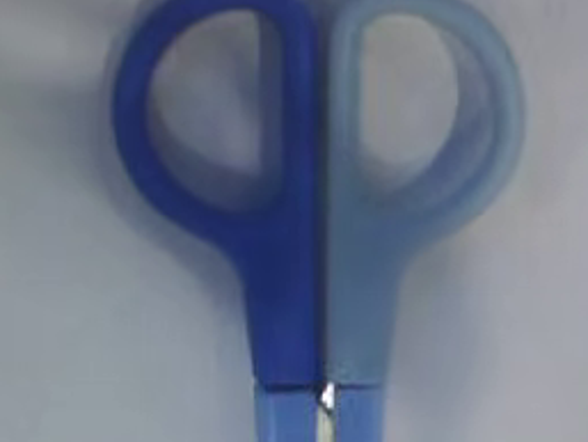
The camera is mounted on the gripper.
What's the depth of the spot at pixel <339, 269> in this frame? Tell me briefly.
Roughly 15.3 centimetres.
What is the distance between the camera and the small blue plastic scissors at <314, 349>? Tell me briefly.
Somewhere near 15.4 centimetres.
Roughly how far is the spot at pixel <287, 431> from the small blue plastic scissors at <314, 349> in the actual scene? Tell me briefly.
That's roughly 1.3 centimetres.
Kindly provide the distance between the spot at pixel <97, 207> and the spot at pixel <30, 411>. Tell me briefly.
Roughly 3.1 centimetres.
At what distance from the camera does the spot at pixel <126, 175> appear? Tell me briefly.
The spot at pixel <126, 175> sits about 15.3 centimetres away.
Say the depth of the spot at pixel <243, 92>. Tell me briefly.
I'd say 15.0 centimetres.
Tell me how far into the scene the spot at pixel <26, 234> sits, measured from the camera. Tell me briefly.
Maybe 15.4 centimetres.
